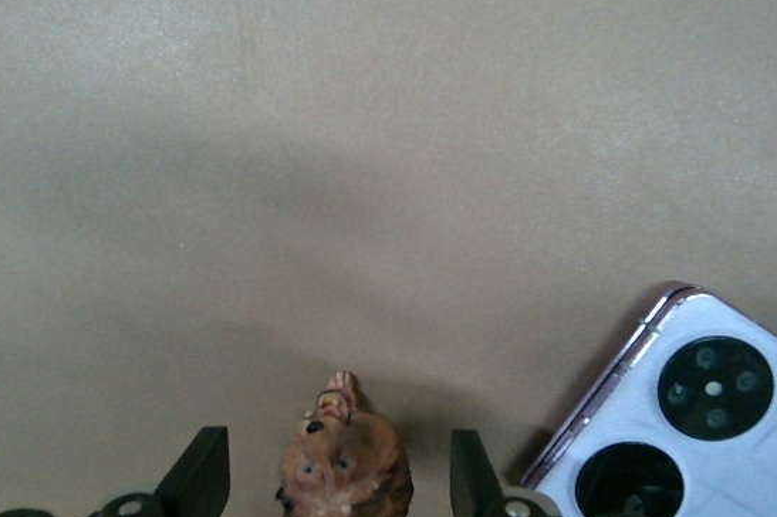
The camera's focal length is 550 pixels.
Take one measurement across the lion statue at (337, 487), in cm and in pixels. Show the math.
Physical size ≈ 3.2 cm
Endpoints: (279, 485), (412, 491)
Apparent size = √((412 − 279)² + (491 − 485)²) = 133 px
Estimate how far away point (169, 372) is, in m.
0.20
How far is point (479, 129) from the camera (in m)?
0.17
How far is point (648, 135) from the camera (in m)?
0.17
